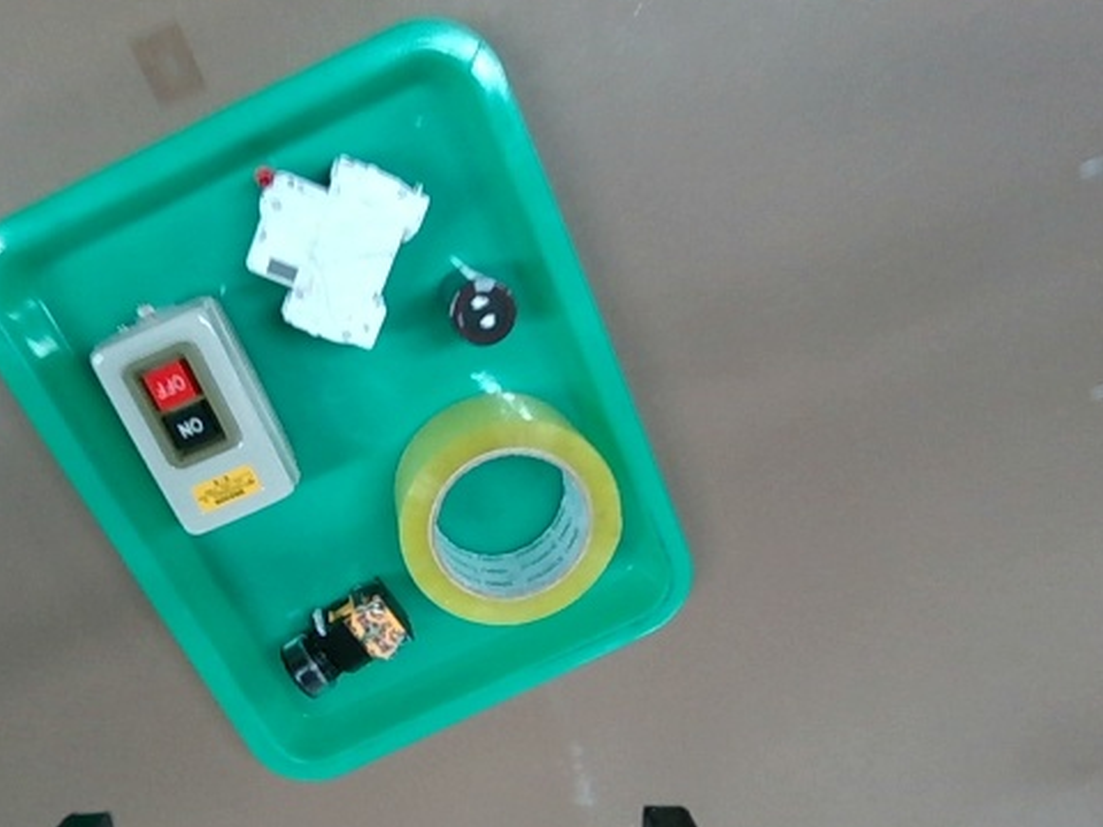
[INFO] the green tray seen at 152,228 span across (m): 0.259
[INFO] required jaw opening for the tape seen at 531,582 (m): 0.117
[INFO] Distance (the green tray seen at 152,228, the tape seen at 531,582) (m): 0.250
